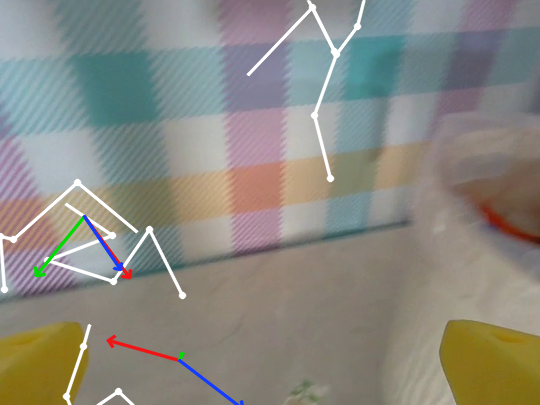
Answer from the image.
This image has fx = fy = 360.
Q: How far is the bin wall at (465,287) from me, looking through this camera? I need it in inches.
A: 8.8
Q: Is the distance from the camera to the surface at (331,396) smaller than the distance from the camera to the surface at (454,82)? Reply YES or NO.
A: YES
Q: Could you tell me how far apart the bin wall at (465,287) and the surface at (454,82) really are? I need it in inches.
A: 18.1
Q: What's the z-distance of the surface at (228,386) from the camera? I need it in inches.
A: 17.1
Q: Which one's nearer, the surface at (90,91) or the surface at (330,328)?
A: surface at (90,91)
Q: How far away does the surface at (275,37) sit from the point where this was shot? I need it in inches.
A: 17.6
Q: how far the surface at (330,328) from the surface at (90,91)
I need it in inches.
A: 17.4
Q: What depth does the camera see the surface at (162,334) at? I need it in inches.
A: 19.2
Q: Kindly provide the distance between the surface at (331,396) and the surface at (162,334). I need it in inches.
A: 9.4
